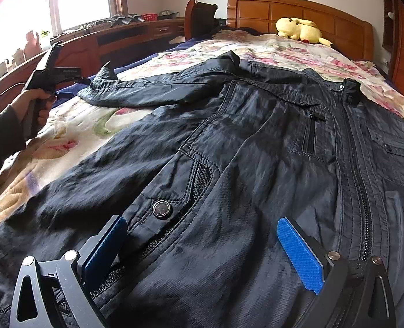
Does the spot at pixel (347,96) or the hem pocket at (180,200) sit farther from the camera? The spot at pixel (347,96)
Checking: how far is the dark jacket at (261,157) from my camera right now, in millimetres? ~155 mm
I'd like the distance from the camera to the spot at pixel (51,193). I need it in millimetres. ~121 mm
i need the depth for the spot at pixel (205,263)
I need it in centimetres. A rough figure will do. ~9 cm
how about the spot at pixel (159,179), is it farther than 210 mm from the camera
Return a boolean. False
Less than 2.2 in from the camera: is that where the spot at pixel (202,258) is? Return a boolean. False
